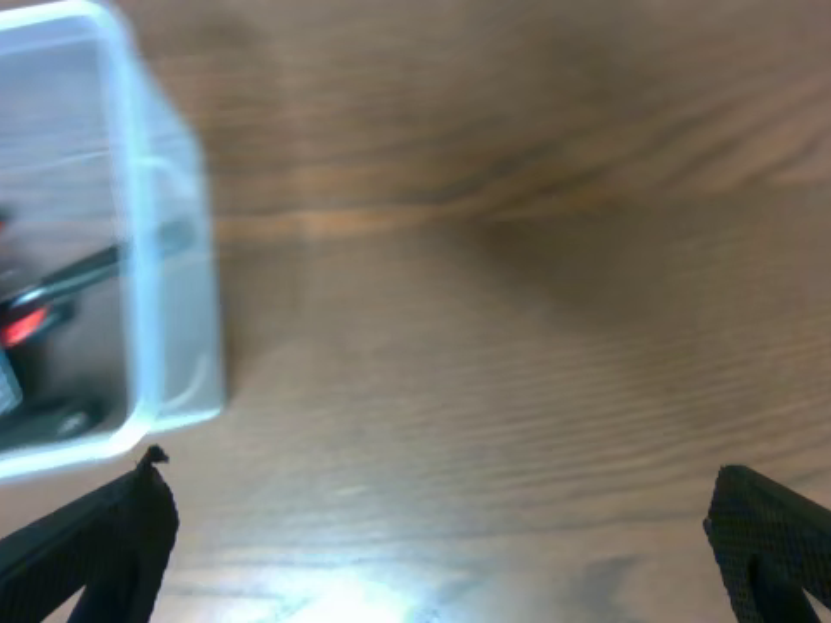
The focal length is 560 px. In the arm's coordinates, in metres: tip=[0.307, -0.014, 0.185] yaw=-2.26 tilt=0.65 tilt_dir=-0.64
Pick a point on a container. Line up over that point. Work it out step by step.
Container: pixel (35, 127)
Going straight down, the gripper lands at: (450, 460)
Gap right in the image ~ -0.245 m
Gap up in the image ~ 0.187 m
Image right, in the arm's axes = (cos(yaw), sin(yaw)) = (cos(-2.26), sin(-2.26)) = (-0.636, -0.772)
Image up, in the arm's axes = (-sin(yaw), cos(yaw)) = (0.772, -0.636)
Move = gap right * image right + gap up * image up = -0.245 * (-0.636, -0.772) + 0.187 * (0.772, -0.636) = (0.300, 0.070) m
Target = tip + move = (0.307, -0.014) + (0.300, 0.070) = (0.607, 0.056) m
Length of the move = sqrt(0.300**2 + 0.070**2) = 0.308 m
Lined up before the move (within 0.02 m)? 0.308 >= 0.02, so no
